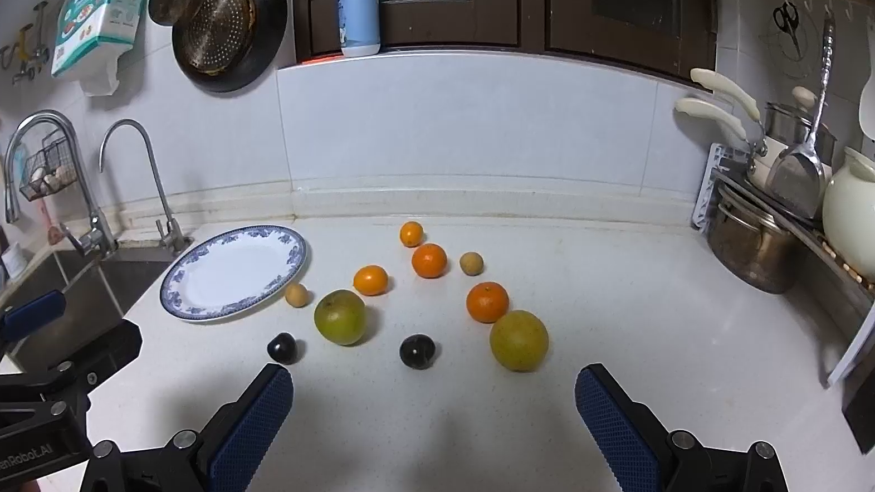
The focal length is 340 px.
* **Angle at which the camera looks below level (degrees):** 31°
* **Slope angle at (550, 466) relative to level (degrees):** 0°
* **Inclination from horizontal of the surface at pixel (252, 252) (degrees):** 4°
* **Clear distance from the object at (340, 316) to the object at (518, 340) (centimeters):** 11.0 cm
